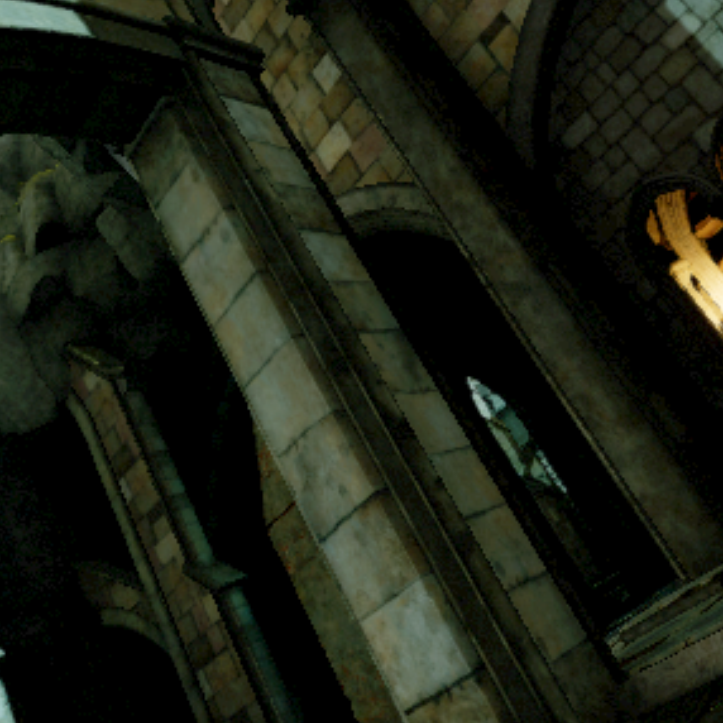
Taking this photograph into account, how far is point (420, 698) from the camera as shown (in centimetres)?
381

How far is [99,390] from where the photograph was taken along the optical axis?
22.6 metres

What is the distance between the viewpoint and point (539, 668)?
3600 millimetres

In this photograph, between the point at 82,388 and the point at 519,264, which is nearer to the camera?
the point at 519,264

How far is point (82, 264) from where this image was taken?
923 inches

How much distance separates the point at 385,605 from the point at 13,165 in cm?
2678

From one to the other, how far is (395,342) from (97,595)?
68.8ft

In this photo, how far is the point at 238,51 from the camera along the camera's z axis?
214 inches

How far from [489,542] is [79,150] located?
12.4m

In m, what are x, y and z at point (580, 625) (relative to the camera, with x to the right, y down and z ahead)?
(1.09, 1.30, 4.01)

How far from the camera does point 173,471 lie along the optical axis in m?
21.3

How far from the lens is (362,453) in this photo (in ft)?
13.3

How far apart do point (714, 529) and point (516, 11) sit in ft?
17.3

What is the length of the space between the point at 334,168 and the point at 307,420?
236 inches

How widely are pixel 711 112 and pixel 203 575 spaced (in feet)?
53.4

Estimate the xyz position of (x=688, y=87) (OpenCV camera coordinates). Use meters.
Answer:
(2.90, -2.43, 6.87)

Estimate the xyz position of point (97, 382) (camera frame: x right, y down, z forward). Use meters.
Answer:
(-7.17, 0.53, 22.68)

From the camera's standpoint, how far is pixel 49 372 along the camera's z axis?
77.0ft

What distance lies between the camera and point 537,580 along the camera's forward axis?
4.02 m
